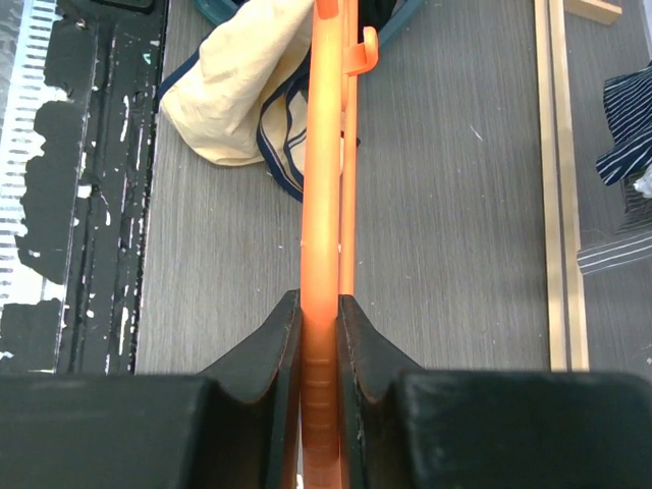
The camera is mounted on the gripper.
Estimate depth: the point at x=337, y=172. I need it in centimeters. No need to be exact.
12
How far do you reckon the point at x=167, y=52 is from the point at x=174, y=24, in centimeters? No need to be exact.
4
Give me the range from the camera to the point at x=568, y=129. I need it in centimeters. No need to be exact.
54
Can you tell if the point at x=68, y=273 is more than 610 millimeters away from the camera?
no
